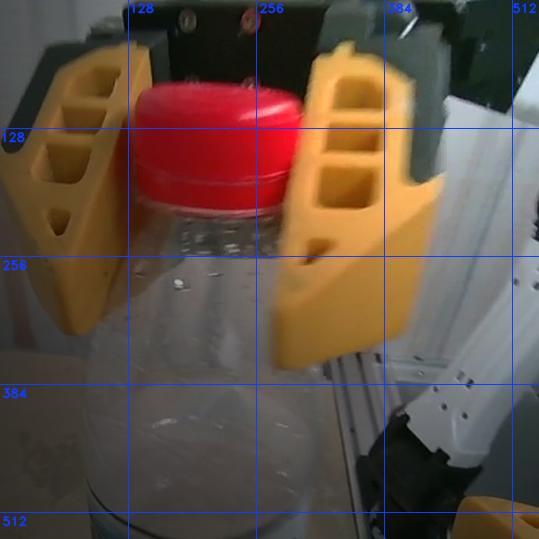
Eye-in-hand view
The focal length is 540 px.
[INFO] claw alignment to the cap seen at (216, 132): right by 0.001 meters / up by 0.062 meters
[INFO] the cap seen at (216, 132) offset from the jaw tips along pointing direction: 0.030 meters
